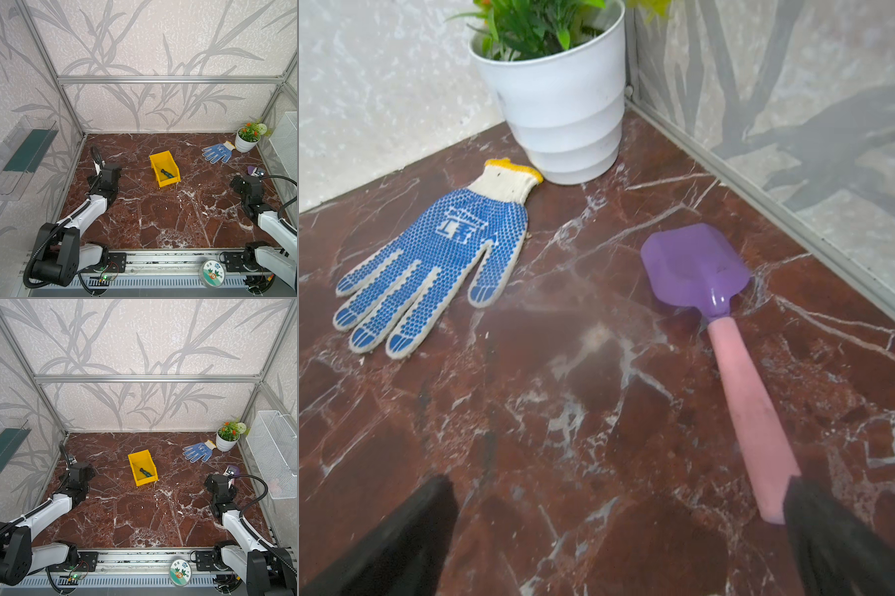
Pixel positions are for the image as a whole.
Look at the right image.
In this image, the blue dotted glove at (x=432, y=263) is behind the purple trowel at (x=697, y=267) by roughly 84 mm.
In this image, the depth of the white flower pot at (x=563, y=111) is roughly 277 mm.
Of the two, the point at (x=513, y=33) and the point at (x=603, y=212), the farther is the point at (x=603, y=212).
From the viewpoint of this photo, the point at (x=356, y=52) is 380 mm away.
Relative to the camera, the point at (x=544, y=282) sits at a depth of 286 mm.
Comparing the point at (x=412, y=228) and the point at (x=779, y=47), the smaller distance from the camera belongs to the point at (x=779, y=47).
